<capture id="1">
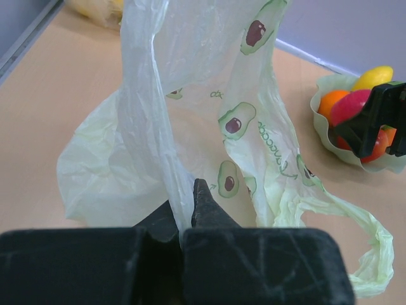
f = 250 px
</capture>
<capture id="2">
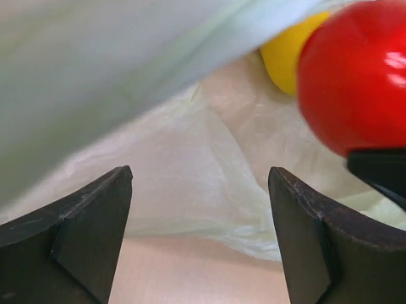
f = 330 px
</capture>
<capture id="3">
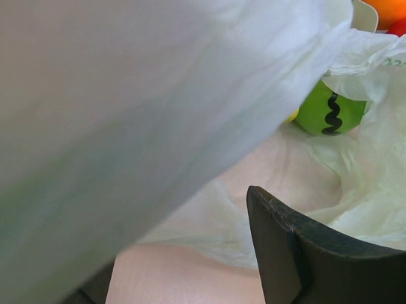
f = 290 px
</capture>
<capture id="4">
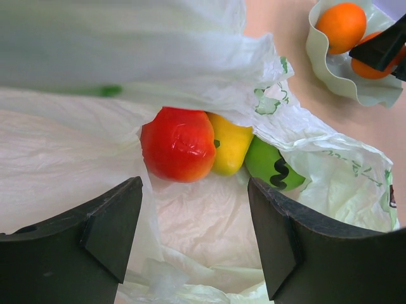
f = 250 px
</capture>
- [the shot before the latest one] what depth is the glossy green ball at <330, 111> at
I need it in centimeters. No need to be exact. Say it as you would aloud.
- twenty-eight centimetres
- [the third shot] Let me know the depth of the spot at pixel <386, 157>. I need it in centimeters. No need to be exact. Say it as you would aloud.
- twenty-nine centimetres
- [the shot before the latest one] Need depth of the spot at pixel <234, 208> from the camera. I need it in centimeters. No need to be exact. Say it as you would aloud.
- twenty-eight centimetres
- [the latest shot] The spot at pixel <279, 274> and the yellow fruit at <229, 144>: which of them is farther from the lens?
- the yellow fruit at <229, 144>
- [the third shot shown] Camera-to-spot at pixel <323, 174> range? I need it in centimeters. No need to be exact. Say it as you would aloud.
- thirty-three centimetres
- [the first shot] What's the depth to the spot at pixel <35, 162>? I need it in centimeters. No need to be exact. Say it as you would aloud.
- thirty-two centimetres
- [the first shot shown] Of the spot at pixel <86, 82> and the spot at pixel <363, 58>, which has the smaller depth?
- the spot at pixel <86, 82>
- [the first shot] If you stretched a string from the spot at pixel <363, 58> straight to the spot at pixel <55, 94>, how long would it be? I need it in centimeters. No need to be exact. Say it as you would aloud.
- seventy centimetres
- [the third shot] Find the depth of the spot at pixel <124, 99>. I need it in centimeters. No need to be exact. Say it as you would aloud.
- twenty-four centimetres
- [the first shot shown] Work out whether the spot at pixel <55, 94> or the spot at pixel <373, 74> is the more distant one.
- the spot at pixel <373, 74>
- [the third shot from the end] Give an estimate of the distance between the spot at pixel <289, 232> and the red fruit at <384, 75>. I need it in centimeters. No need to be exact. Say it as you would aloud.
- seven centimetres
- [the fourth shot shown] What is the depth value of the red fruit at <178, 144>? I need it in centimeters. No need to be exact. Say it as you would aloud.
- twenty-one centimetres
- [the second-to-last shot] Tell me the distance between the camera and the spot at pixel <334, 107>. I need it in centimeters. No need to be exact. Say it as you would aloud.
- twenty-eight centimetres
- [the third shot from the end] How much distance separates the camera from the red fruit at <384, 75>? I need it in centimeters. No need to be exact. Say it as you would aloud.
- thirteen centimetres
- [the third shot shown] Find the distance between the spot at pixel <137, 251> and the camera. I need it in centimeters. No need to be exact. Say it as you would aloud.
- twenty-five centimetres
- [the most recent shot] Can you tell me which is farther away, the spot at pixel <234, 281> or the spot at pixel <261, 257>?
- the spot at pixel <234, 281>
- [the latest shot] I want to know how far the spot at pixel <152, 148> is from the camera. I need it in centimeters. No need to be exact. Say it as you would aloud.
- twenty-two centimetres
